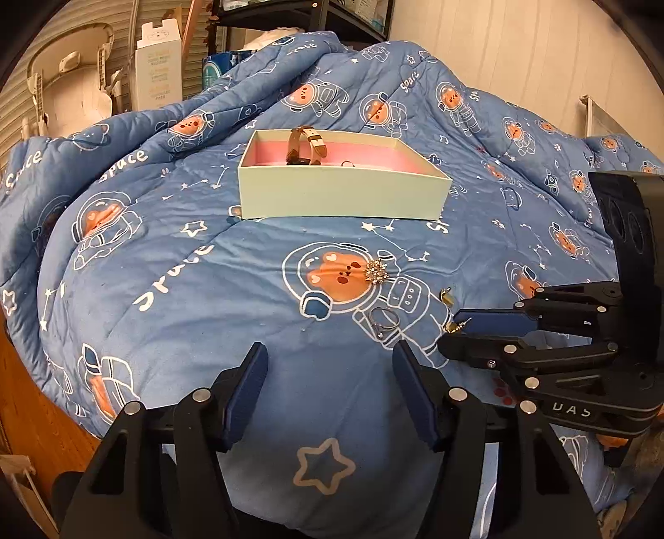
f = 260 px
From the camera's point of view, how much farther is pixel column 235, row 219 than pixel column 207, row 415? 14.0 centimeters
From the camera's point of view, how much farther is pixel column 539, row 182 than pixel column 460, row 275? 24.2 centimeters
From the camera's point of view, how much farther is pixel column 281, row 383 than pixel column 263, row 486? 3.3 centimeters
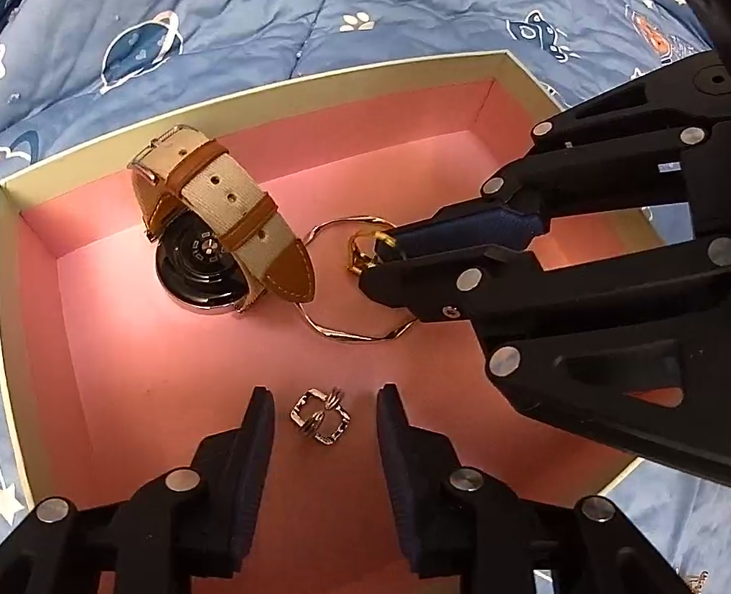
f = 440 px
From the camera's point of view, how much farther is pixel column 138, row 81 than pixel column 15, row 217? 6.7 centimeters
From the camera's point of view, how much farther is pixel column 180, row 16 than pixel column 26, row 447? 10.3 centimeters
